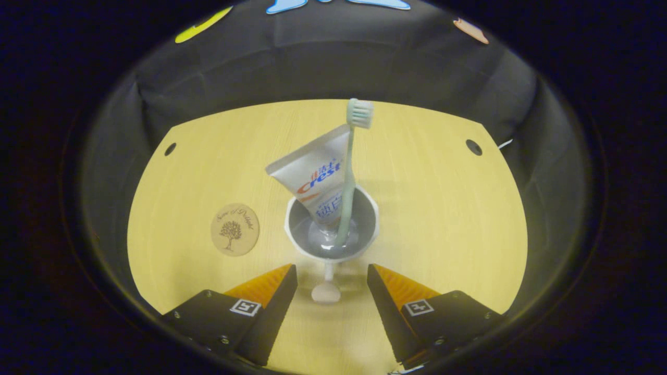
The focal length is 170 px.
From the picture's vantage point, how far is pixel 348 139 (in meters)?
0.096

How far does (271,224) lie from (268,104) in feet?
1.209

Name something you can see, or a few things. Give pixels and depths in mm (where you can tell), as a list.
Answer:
- table (443,208): 247 mm
- toothpaste (318,179): 102 mm
- toothbrush (348,172)
- cup (332,229)
- coaster (235,229): 227 mm

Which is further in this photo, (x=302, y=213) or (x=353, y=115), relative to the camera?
(x=302, y=213)

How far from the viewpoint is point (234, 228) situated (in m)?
0.228

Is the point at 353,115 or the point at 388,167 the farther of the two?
the point at 388,167

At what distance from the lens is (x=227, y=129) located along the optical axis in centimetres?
33.2

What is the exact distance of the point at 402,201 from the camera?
10.06 inches

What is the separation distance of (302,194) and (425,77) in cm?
52.4

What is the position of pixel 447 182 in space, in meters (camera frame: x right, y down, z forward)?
(0.216, -0.021, 0.270)

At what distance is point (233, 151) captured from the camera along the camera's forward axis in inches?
11.77

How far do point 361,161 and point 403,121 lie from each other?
0.185m

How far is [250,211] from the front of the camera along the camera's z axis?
0.242m

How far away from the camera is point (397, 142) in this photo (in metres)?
0.314

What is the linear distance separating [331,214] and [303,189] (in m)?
0.050

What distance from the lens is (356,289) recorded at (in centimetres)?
19.6

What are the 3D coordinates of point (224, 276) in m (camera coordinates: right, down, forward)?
(-0.178, 0.153, 0.194)

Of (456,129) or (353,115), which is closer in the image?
(353,115)
